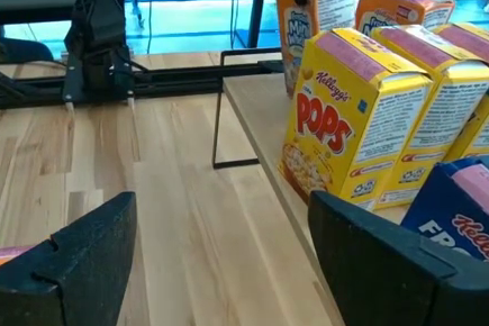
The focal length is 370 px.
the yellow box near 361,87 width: 8.1 cm.
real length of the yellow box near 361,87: 12.3 cm.
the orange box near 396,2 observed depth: 33.2 cm.
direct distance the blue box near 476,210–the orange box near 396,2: 26.4 cm.
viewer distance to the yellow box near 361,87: 21.0 cm.
